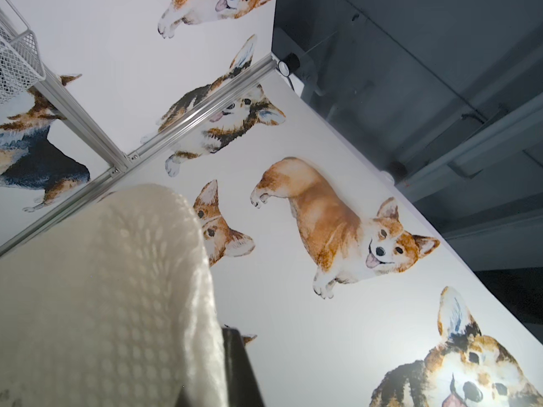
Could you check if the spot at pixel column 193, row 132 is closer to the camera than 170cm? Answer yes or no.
yes
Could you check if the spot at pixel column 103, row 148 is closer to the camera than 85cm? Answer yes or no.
yes
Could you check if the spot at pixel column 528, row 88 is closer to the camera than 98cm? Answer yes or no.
no
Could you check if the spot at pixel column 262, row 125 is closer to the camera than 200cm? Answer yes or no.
yes
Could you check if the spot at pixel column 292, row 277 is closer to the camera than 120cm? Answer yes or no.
yes
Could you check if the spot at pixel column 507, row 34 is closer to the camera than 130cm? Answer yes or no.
no
